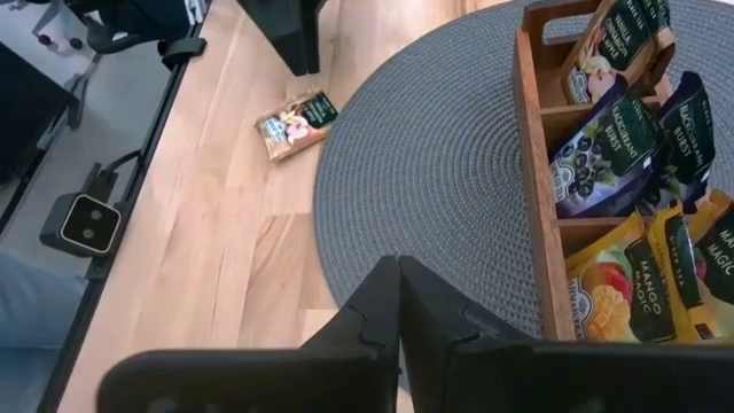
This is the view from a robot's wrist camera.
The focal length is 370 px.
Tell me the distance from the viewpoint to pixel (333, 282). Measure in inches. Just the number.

10.6

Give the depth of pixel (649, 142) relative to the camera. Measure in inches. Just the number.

6.8

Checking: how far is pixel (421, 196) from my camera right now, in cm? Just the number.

28.2

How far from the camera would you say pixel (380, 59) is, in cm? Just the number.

36.5

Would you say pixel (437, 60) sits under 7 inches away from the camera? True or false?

False

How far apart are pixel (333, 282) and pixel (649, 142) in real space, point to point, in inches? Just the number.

8.0

